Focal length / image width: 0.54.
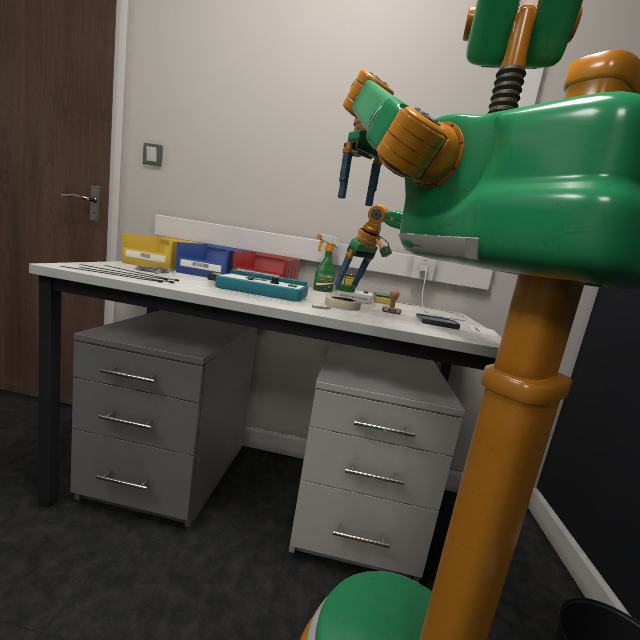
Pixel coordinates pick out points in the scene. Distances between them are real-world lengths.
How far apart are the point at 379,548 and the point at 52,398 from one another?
111.1 cm

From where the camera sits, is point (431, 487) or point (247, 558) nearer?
point (431, 487)

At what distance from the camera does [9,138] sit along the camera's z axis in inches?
63.05

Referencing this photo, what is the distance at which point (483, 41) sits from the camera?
57.8cm

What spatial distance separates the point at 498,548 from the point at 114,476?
1.144 m

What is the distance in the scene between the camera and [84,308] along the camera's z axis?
1.704m

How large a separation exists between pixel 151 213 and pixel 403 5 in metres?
1.280

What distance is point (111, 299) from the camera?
40.29 inches

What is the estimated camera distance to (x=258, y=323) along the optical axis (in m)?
0.980

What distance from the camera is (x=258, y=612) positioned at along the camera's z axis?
0.959 meters

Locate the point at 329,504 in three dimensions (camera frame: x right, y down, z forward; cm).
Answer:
(2.9, 56.1, 109.1)

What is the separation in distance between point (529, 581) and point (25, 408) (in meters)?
2.230

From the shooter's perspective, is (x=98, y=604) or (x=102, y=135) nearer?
(x=98, y=604)

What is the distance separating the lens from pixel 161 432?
3.677 ft

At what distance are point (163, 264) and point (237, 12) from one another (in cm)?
102.5

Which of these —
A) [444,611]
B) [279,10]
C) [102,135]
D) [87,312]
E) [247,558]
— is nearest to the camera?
[444,611]

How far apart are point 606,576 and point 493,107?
140.8cm

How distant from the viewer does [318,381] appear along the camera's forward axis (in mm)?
1026

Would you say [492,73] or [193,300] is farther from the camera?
[492,73]

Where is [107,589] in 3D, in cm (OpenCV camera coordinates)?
(-56.7, 71.9, 95.6)

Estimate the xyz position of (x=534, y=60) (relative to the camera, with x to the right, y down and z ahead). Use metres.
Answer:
(0.344, -0.416, 0.575)

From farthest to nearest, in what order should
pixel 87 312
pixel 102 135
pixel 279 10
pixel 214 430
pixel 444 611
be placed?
pixel 87 312 > pixel 102 135 > pixel 279 10 > pixel 214 430 > pixel 444 611

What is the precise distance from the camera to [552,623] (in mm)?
1063
